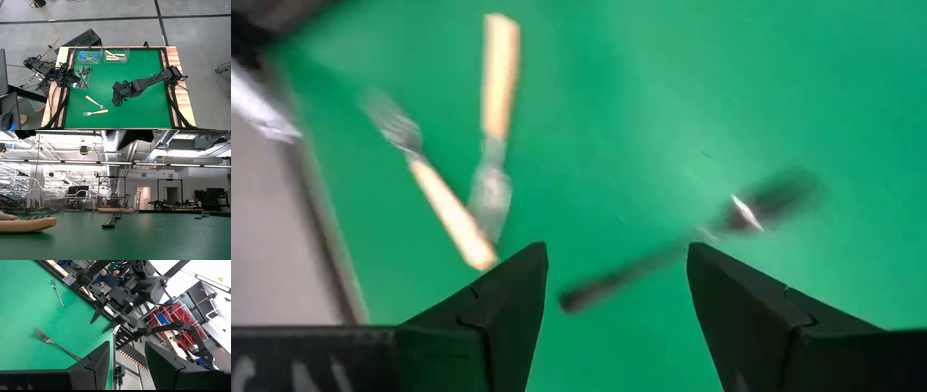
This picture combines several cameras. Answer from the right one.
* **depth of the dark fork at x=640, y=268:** 28 cm
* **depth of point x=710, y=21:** 30 cm
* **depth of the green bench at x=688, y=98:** 30 cm
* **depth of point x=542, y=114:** 32 cm
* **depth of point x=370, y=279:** 33 cm
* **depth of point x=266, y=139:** 39 cm
